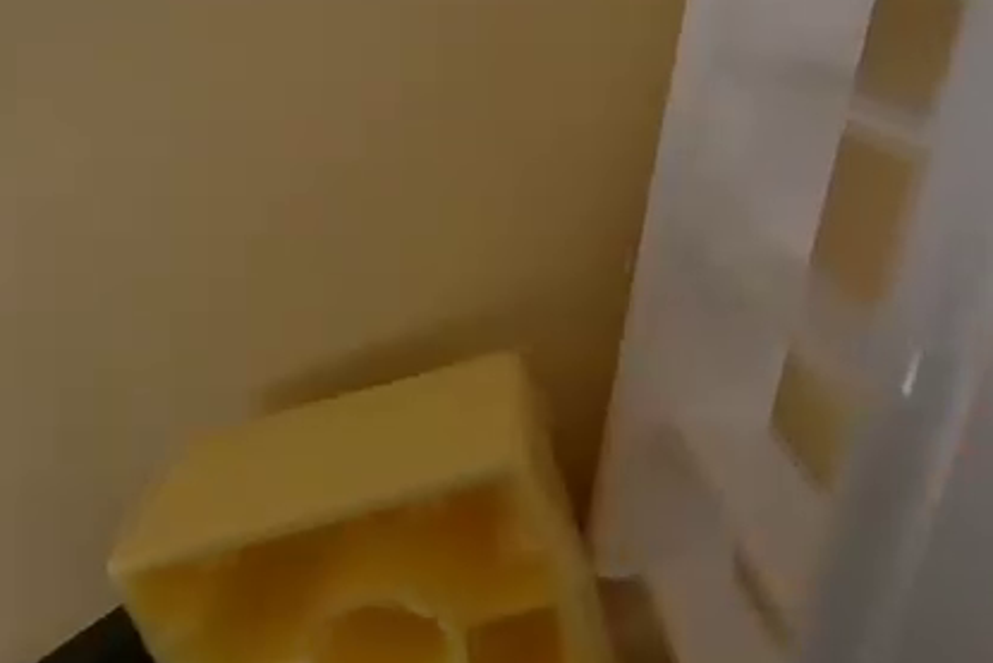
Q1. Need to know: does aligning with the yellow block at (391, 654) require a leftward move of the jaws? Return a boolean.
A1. true

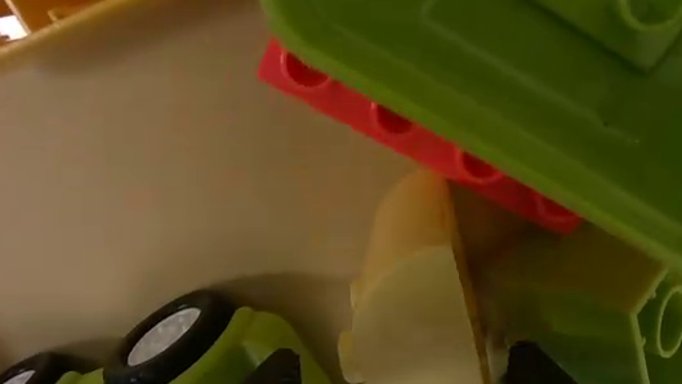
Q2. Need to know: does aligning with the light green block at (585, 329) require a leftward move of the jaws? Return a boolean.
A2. false

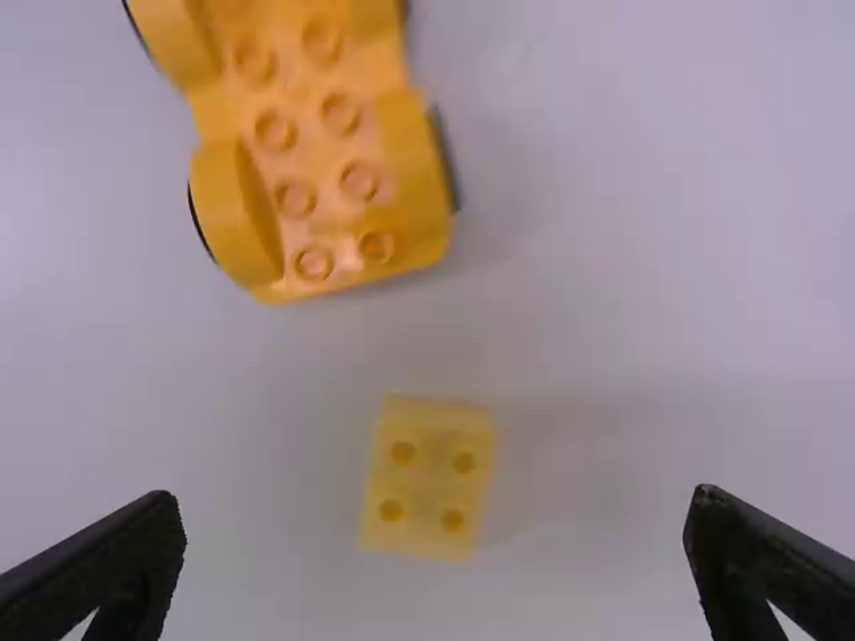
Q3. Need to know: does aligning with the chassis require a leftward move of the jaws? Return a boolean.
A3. true

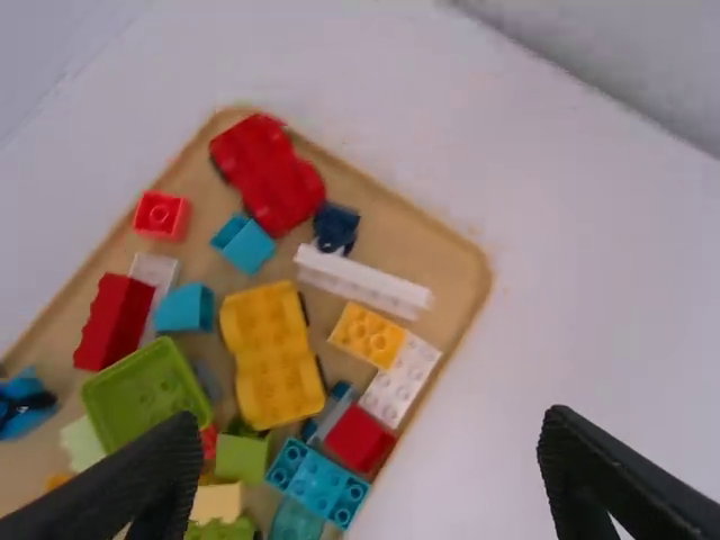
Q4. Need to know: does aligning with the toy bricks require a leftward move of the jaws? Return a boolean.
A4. true

